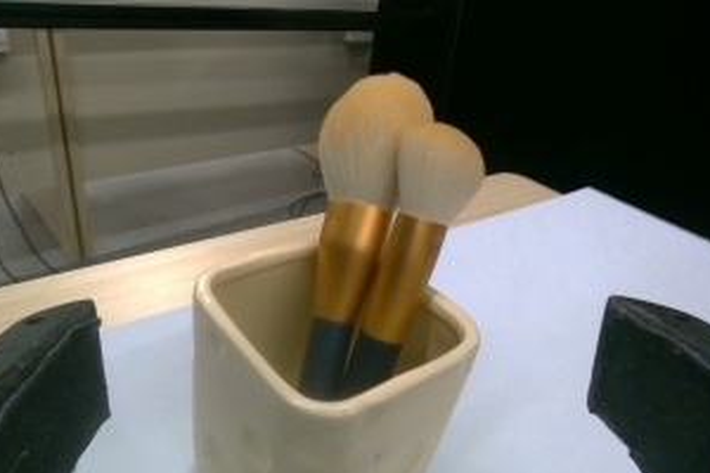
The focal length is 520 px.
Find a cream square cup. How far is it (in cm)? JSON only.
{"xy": [311, 464], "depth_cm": 15.2}
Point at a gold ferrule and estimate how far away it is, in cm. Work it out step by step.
Pixel: (356, 223)
Opposite edges: (324, 316), (362, 204)
Size in the image = √((362 − 324)² + (316 − 204)²) = 118 px
True size ≈ 4.5 cm
Depth = focal length × true size ÷ size in the image = 520 × 4.5 ÷ 118 = 19.8 cm
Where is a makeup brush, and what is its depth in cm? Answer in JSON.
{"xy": [384, 105], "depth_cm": 18.3}
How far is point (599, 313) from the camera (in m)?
0.392
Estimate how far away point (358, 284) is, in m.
0.193
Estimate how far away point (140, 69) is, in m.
1.319
